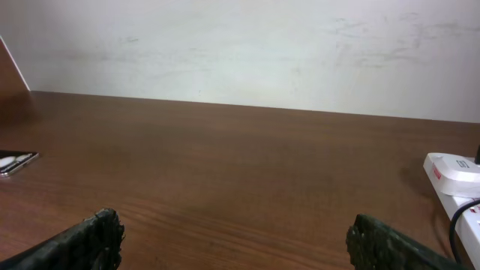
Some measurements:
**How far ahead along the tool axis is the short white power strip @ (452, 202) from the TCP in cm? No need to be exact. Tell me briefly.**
Around 16cm to go.

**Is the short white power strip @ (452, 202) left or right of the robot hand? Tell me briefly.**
right

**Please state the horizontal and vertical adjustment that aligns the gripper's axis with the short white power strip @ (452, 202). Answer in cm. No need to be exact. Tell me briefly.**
Move 26cm right and 13cm down.

